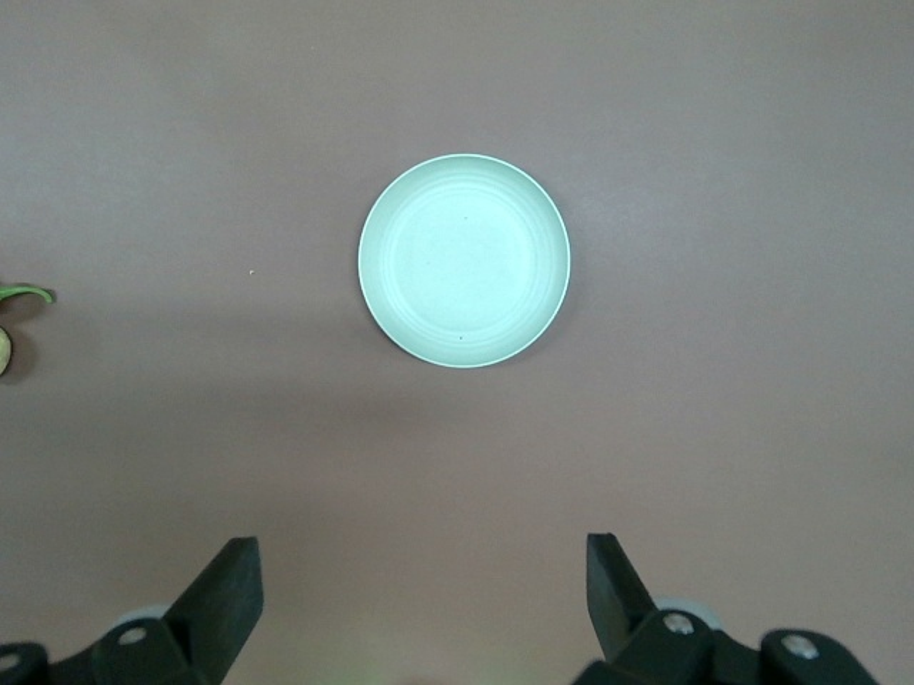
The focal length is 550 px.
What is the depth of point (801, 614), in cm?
65.9
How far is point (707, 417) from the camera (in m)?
0.628
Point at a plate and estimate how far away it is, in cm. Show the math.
Position in the image: (464, 256)
Edge pixels: (464, 154), (464, 367)
Size in pixels = 367 - 154 = 213 px
Actual size: about 22.7 cm
Depth = focal length * actual size / size in pixels = 550 * 22.7 / 213 = 58.6 cm
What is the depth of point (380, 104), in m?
0.587
